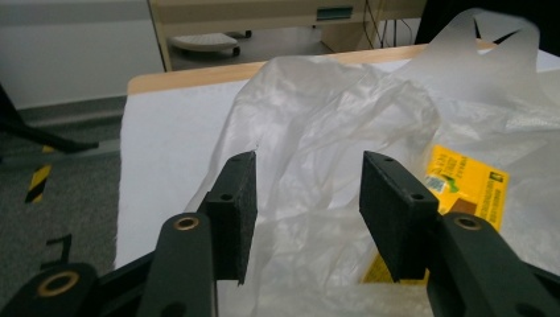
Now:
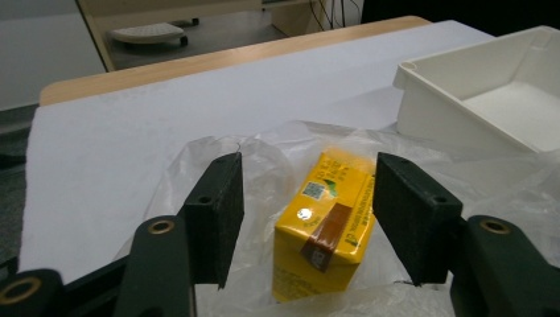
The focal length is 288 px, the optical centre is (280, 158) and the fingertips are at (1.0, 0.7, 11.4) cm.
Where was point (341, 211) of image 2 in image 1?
[465, 208]
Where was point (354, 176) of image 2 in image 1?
[473, 172]
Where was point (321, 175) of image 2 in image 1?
[439, 169]
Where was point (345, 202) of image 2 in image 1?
[468, 198]
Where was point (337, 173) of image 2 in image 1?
[455, 168]
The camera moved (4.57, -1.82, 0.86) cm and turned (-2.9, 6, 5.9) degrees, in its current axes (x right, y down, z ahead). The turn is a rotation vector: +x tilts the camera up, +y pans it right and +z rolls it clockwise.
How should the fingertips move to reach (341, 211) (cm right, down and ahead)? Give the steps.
In image 1: (465, 208)
Lens distortion: small
Without the rotation = (465, 208) rotated by (2.9, -6, -5.9) degrees = (427, 174)
Shift in x = 427 − 341 = 86 px
Pixels from centre = 427 − 280 = 147 px
Depth = (focal length × move right − pixels from centre × move ahead) ÷ shift = (288 × 4.57 − 147 × 0.86) ÷ 86 = (1316.16 − 126.42) ÷ 86 = 1189.74 ÷ 86 = 13.8 cm
Right of the camera = (x − centre x) × depth ÷ focal length = (341 − 280) × 13.8 ÷ 288 = 2.9 cm
Down from the camera = (y − centre y) × depth ÷ focal length = (211 − 158) × 13.8 ÷ 288 = 2.5 cm
Offset = (right, down, depth) − fingertips = (2.9, 2.5, 13.8) − (1.0, 0.7, 11.4) = (1.9, 1.8, 2.4) cm
Would the fingertips close on that exact spot? no
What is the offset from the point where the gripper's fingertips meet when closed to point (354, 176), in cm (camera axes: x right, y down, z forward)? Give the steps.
In image 1: (473, 172)
Lens distortion: small
Without the rotation = (473, 172) rotated by (2.9, -6, -5.9) degrees = (432, 140)
Shift in x = 432 − 354 = 78 px
Pixels from centre = 432 − 280 = 152 px
Depth = (focal length × move right − pixels from centre × move ahead) ÷ shift = (288 × 4.57 − 152 × 0.86) ÷ 78 = (1316.16 − 130.72) ÷ 78 = 1185.44 ÷ 78 = 15.2 cm
Right of the camera = (x − centre x) × depth ÷ focal length = (354 − 280) × 15.2 ÷ 288 = 3.9 cm
Down from the camera = (y − centre y) × depth ÷ focal length = (176 − 158) × 15.2 ÷ 288 = 0.9 cm
Offset = (right, down, depth) − fingertips = (3.9, 0.9, 15.2) − (1.0, 0.7, 11.4) = (2.9, 0.2, 3.8) cm
Would the fingertips close on that exact spot? no
